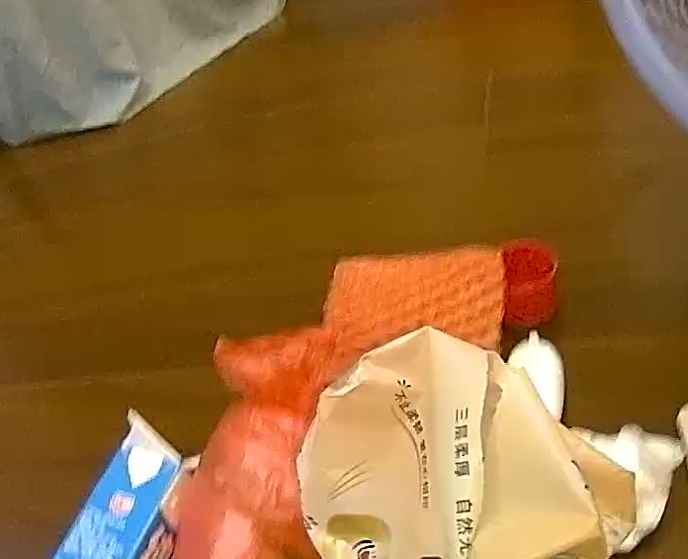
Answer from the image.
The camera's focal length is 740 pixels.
(1) Work out how far pixel x=219, y=230 is from the camera's viewpoint.
Solution: 50.8 cm or so.
(2) distance from camera to pixel x=96, y=419?
Solution: The depth is 40.4 cm.
(3) What is the distance between pixel x=687, y=247 and pixel x=657, y=493, measured point to point?
Solution: Somewhere around 17.5 cm.
(4) Measure pixel x=685, y=270 to pixel x=180, y=322, straight line.
Solution: 29.2 cm or so.
